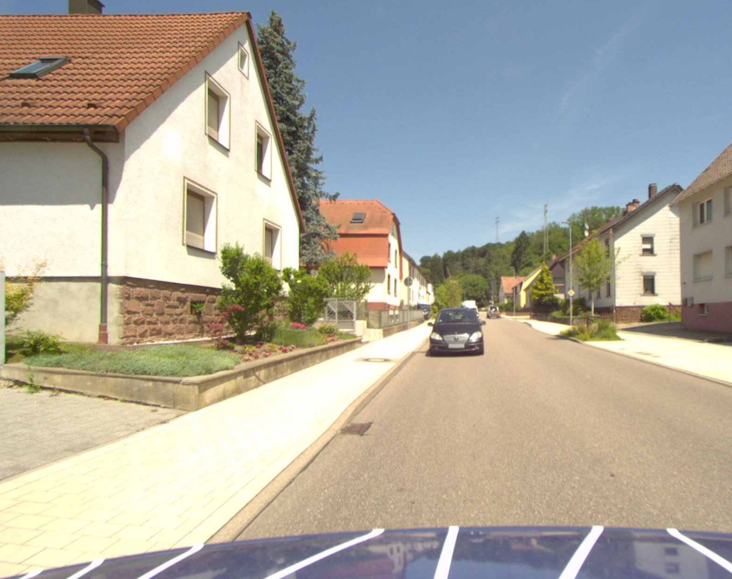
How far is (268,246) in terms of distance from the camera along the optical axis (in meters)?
14.9

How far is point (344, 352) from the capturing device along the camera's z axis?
13352mm

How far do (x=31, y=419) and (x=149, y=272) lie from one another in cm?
387

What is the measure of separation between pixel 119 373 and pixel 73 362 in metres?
1.60

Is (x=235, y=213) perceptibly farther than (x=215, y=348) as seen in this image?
Yes

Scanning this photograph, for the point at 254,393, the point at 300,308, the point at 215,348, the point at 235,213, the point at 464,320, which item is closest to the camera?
the point at 254,393

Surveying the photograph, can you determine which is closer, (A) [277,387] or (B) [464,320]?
(A) [277,387]

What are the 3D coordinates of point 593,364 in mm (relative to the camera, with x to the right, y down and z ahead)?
(6367, 2074, 10750)

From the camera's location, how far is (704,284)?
1782 centimetres

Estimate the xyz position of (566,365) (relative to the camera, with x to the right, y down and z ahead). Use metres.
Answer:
(5.45, 2.07, 10.60)

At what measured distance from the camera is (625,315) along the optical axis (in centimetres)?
2658

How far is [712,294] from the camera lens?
1720 centimetres

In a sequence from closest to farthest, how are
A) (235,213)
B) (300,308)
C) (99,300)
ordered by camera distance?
(99,300) < (235,213) < (300,308)

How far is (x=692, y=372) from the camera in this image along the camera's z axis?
8.31 meters

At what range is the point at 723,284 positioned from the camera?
16.4m

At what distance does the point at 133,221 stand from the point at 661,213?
33581 millimetres

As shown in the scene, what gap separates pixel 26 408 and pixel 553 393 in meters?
7.80

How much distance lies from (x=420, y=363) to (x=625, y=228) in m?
25.6

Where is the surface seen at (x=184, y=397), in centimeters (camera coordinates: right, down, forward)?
(-228, 144, 616)

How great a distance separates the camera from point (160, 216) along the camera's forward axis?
9.73m

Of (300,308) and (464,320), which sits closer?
(300,308)

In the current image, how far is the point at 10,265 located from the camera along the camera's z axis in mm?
9091

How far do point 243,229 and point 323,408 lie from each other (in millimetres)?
7392
